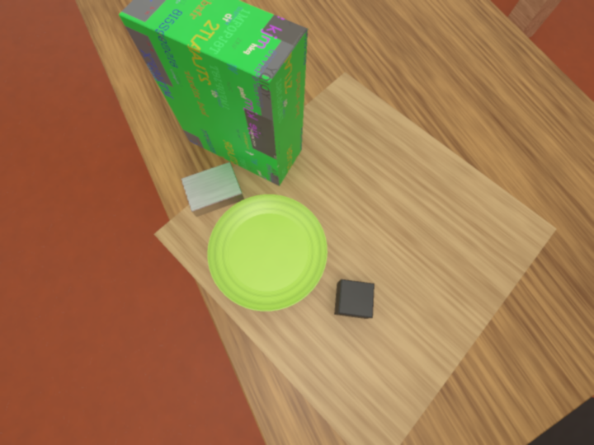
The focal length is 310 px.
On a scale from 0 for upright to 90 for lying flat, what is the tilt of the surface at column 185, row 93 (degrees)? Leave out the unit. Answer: 0
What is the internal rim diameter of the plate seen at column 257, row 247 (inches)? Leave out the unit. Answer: 6.0
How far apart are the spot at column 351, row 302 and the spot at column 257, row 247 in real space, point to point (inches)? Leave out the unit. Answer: 5.5
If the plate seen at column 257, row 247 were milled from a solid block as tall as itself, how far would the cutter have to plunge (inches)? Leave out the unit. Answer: 0.4
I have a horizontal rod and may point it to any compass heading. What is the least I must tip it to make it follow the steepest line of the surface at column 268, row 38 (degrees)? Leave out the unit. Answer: 0
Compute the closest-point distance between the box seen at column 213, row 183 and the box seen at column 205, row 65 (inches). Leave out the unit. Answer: 0.3
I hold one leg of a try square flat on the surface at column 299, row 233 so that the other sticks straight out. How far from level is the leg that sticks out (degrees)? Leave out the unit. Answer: 89
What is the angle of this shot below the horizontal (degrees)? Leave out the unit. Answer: 71
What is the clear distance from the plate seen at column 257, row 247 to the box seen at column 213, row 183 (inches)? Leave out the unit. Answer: 0.2
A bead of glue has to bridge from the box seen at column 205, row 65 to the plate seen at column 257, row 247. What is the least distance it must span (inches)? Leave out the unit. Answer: 0.7
